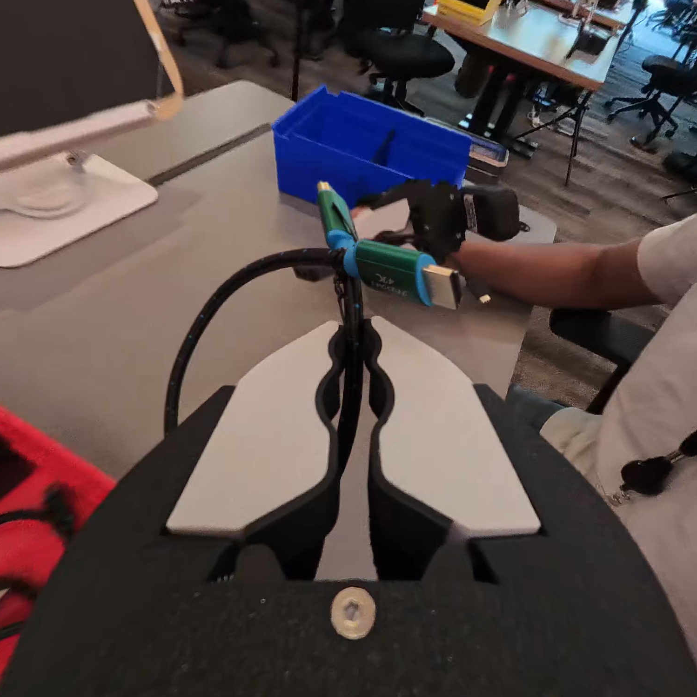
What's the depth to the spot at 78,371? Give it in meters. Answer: 0.376 meters
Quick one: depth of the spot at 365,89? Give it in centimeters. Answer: 277.9 centimeters
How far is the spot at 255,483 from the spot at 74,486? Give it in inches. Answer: 11.7 inches
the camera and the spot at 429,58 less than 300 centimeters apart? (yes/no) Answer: Yes
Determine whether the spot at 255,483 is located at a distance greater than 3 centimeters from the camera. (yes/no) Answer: Yes
